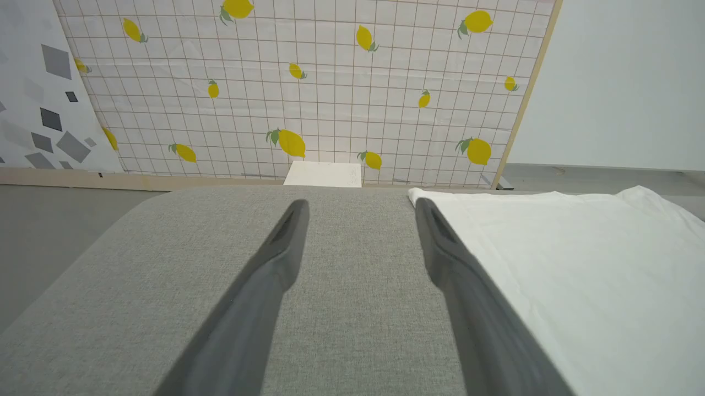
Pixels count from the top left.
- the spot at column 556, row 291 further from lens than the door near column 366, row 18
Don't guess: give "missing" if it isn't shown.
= missing
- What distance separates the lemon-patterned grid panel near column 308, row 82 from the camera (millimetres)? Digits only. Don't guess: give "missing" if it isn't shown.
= 748
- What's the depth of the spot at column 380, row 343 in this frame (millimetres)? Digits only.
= 187
